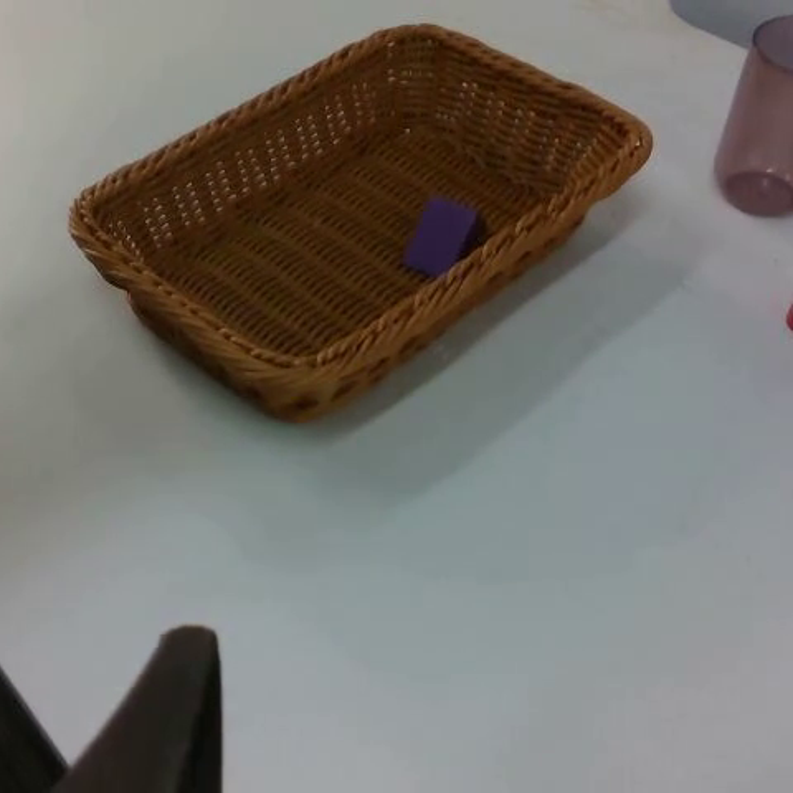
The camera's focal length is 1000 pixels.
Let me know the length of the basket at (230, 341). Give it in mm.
Somewhere around 277 millimetres.
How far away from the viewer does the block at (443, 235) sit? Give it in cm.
55.9 centimetres.
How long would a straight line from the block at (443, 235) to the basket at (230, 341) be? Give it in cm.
Around 16.3 centimetres.
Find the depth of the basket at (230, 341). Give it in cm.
Depth: 46.4 centimetres.
